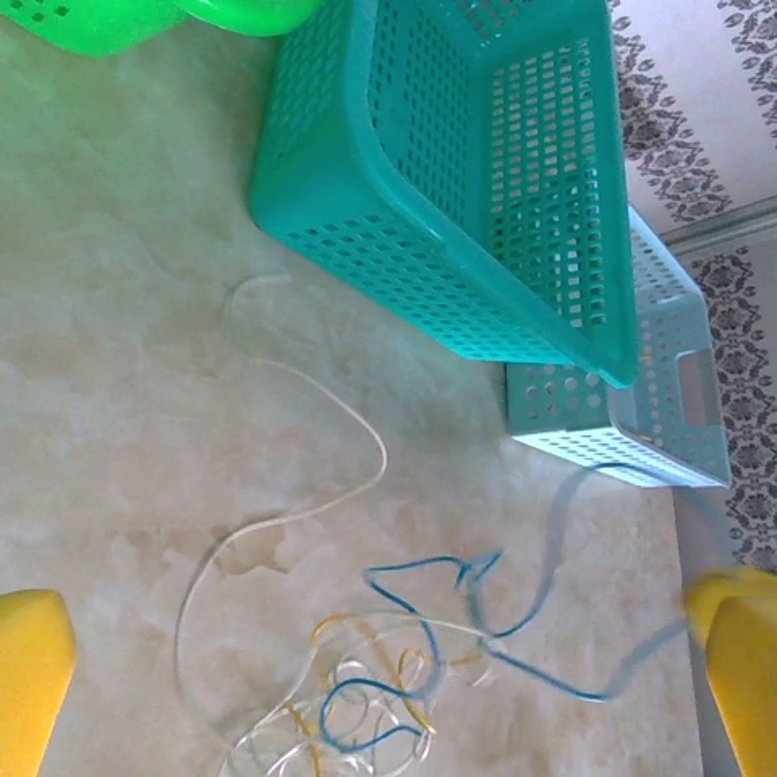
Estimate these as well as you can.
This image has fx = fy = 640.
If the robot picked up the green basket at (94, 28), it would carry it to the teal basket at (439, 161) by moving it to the right in the frame.
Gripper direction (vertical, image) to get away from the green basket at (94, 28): down.
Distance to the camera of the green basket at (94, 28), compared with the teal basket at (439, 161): closer.
